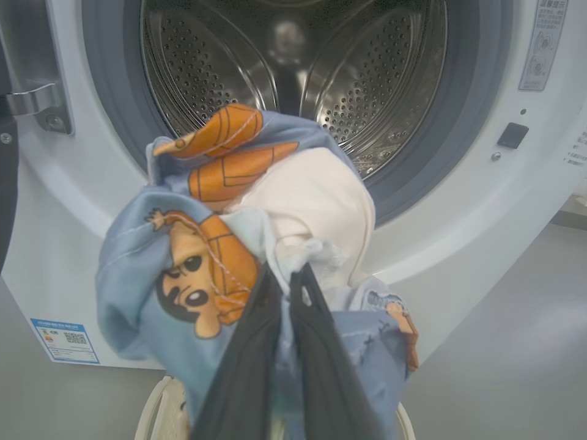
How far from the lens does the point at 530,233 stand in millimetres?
330

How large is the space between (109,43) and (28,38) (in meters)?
0.054

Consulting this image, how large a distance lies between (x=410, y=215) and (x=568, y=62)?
7.30 inches

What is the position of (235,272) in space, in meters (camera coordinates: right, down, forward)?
(-0.017, 0.016, 0.089)

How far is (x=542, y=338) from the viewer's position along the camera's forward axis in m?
0.726

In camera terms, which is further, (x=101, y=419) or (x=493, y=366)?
(x=493, y=366)

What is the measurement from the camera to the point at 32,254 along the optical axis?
0.308 m

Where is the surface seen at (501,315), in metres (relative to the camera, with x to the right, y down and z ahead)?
(0.561, 0.258, 0.768)

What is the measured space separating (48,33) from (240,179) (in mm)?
224

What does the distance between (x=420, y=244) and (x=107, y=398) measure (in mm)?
507

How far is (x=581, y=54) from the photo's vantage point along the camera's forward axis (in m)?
0.233

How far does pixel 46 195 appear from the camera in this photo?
270mm

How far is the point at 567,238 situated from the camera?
1.258 meters

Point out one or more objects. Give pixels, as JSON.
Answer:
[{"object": "drum", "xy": [295, 68]}]

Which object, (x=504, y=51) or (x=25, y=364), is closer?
(x=504, y=51)

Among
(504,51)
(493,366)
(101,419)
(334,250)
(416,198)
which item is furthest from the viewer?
(493,366)

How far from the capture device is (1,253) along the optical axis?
0.714 ft

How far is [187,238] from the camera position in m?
0.093
